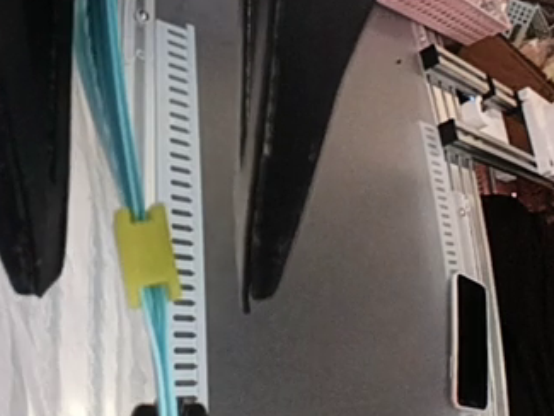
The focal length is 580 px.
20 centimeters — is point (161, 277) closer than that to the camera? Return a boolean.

True

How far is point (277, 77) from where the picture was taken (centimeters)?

Roughly 6.2 centimeters.

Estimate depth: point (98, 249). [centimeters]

Roughly 36.3 centimeters.

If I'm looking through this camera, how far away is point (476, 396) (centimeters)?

Roughly 60.8 centimeters.

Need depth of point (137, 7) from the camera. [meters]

Roughly 0.438 meters.

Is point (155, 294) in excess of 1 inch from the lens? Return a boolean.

True

